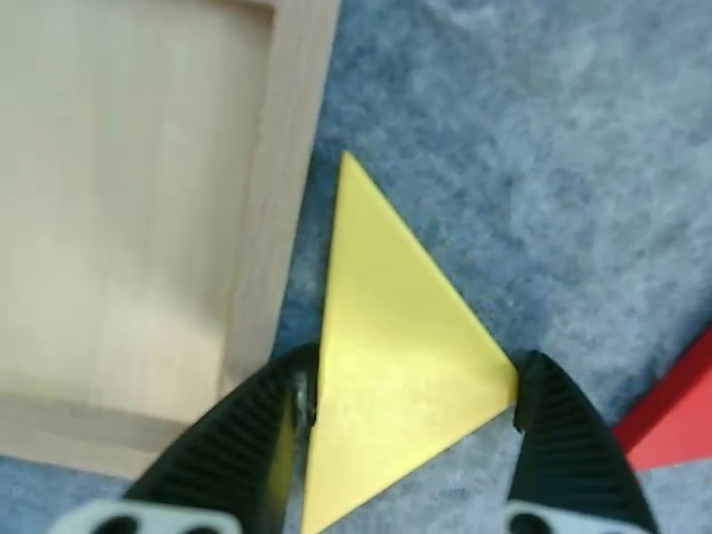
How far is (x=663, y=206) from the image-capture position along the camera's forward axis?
0.350 ft

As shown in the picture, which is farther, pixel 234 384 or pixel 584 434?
pixel 234 384

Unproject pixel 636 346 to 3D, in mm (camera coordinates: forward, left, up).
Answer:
(120, -64, -19)

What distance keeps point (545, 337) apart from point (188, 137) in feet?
0.30

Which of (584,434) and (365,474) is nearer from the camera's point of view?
(584,434)

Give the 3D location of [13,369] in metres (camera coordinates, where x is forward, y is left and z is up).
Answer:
(0.123, 0.087, -0.025)

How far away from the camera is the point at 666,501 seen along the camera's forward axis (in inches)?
5.41

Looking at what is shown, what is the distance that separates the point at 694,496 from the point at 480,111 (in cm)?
12.1

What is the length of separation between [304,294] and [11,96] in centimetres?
7.1

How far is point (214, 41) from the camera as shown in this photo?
0.312 ft

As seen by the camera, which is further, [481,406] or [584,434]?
[481,406]

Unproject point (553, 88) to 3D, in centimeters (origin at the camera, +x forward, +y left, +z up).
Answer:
(9.9, -3.6, 3.5)

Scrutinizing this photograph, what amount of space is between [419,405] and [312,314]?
0.106ft

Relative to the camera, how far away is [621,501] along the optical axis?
0.08 m

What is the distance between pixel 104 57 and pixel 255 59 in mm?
29

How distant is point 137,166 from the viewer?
104 mm

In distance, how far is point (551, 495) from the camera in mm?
82

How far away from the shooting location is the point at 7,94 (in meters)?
0.10

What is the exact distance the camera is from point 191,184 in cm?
10.6

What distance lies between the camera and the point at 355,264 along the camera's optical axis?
0.10 meters

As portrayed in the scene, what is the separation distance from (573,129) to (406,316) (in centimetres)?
5.1
